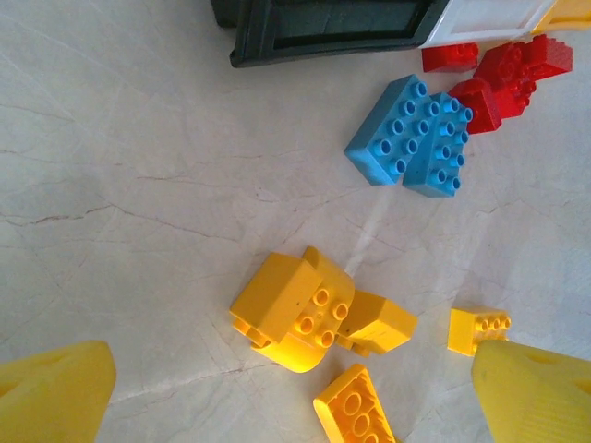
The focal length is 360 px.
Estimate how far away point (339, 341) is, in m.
0.211
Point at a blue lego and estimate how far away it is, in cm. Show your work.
Location: (382, 148)
Edges: (365, 175), (425, 85)
Size in pixels = √((425 - 365)² + (175 - 85)²) = 108 px
Physical size ≈ 6.7 cm
Depth = focal length × physical size / size in pixels = 360 × 6.7 / 108 = 22.3 cm
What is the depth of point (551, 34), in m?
0.347
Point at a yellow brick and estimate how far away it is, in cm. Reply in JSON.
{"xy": [473, 325], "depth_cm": 26.4}
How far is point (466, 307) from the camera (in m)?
0.290
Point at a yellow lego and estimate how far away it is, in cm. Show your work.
Location: (349, 411)
Edges: (322, 425), (378, 402)
Size in pixels = √((378 - 322)² + (425 - 402)²) = 61 px
Physical size ≈ 3.6 cm
Depth = focal length × physical size / size in pixels = 360 × 3.6 / 61 = 21.2 cm
